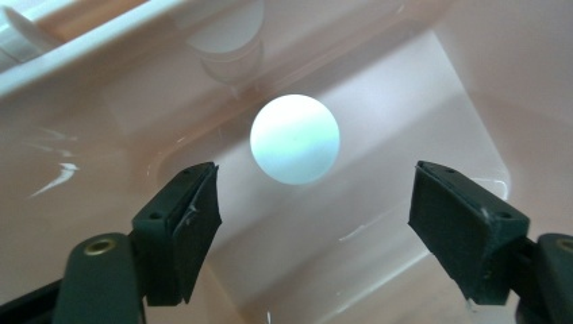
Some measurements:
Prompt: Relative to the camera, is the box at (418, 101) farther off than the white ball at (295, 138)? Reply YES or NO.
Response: YES.

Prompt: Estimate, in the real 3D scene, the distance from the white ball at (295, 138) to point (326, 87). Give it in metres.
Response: Point (326, 87) lies at a distance from the white ball at (295, 138) of about 0.069 metres.

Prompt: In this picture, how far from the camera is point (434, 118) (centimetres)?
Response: In camera coordinates, point (434, 118) has a depth of 19.4 centimetres.

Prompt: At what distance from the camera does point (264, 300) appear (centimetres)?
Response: From the viewpoint of this photo, point (264, 300) is 18.7 centimetres away.

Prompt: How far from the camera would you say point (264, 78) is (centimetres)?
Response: Point (264, 78) lies at roughly 18.1 centimetres from the camera.

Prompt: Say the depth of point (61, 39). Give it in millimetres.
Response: From the viewpoint of this photo, point (61, 39) is 61 millimetres away.

